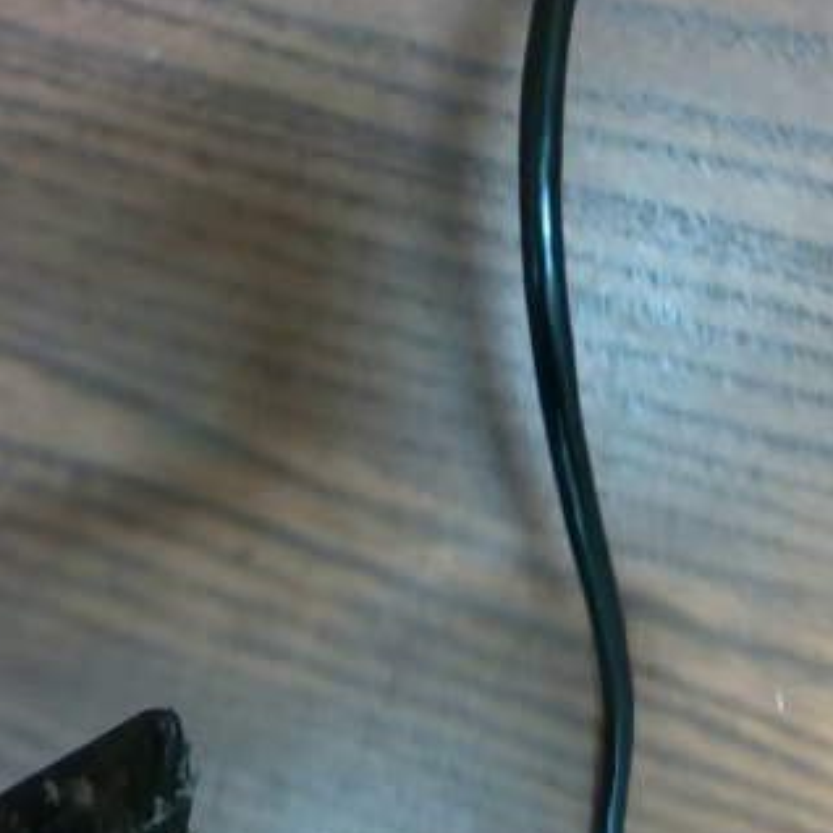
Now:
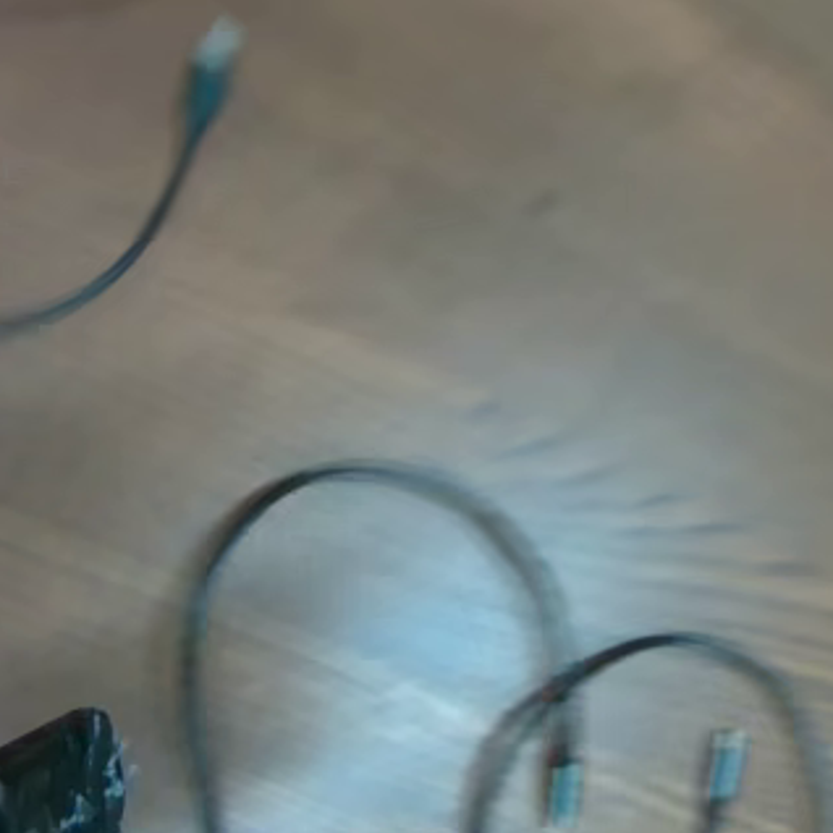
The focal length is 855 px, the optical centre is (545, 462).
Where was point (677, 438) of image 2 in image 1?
out of view
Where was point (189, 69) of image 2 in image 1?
out of view
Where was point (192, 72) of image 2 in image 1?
out of view
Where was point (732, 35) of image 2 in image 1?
out of view
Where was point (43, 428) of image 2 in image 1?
out of view
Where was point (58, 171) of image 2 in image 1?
out of view
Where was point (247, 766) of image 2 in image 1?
out of view
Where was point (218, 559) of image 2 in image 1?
out of view
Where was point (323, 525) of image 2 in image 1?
out of view
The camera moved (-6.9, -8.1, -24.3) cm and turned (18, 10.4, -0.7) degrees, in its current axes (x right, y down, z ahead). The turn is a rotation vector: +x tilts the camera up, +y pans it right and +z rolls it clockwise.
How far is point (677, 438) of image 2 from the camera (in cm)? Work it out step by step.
Match in image 1: out of view, so can't triangulate
Depth ~ 40.0 cm
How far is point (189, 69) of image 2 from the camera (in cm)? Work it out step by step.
Match in image 1: out of view, so can't triangulate
Depth ~ 34.9 cm
